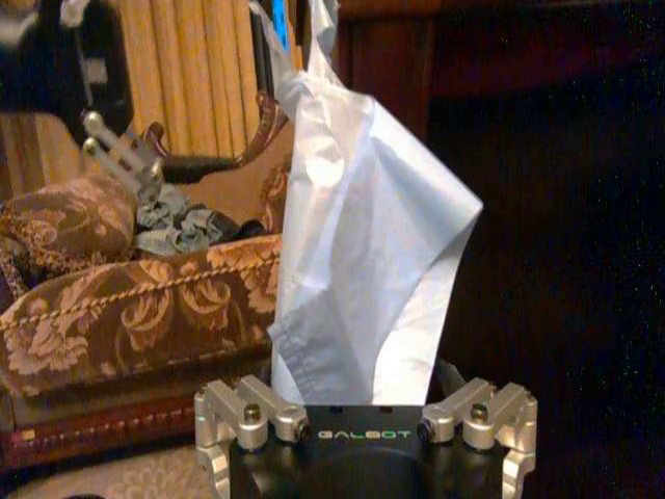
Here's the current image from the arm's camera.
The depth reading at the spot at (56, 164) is 219.3 centimetres.
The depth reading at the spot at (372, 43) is 22.7 centimetres.
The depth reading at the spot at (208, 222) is 153.1 centimetres.
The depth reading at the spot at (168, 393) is 99.8 centimetres.
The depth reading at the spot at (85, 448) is 97.5 centimetres.
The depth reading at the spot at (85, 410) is 96.3 centimetres.
